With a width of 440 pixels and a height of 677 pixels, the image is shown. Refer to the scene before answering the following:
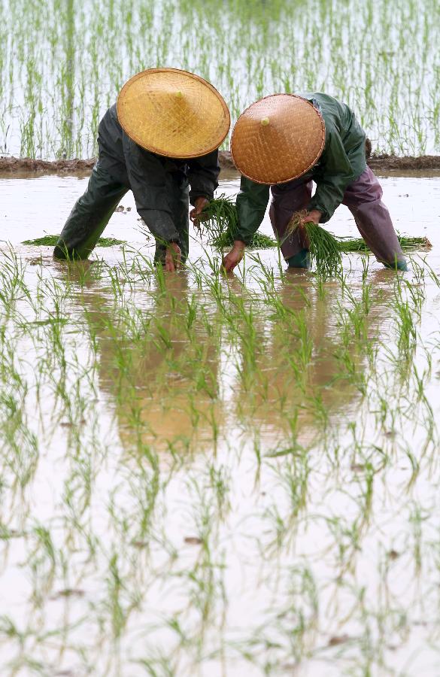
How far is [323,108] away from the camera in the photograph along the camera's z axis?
9.64m

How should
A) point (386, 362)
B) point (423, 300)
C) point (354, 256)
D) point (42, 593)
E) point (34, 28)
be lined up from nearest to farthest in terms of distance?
point (42, 593) < point (386, 362) < point (423, 300) < point (354, 256) < point (34, 28)

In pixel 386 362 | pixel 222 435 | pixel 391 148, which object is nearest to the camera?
pixel 222 435

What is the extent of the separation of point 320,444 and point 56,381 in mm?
1428

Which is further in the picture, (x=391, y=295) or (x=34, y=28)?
(x=34, y=28)

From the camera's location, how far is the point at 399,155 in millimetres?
18422

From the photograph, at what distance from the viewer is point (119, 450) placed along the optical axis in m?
5.74

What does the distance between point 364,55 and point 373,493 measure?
58.1ft

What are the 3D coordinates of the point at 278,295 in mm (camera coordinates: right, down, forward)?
(263, -194, 9227)

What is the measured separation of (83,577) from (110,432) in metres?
1.63

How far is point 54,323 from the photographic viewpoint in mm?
7641

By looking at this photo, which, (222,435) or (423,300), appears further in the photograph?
(423,300)

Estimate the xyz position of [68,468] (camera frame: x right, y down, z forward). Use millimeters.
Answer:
(-410, 350, 5547)

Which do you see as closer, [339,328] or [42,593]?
[42,593]

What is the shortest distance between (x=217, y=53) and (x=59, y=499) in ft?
53.8

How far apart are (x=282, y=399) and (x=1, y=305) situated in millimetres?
2970

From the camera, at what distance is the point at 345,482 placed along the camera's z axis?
536 cm

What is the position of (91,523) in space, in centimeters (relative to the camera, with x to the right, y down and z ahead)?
(-30, 44, 487)

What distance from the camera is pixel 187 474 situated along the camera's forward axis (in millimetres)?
5391

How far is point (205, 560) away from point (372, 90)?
16.8 metres

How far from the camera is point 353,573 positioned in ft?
14.6

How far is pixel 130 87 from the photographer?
9687 mm

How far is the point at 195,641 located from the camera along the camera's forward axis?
396 centimetres
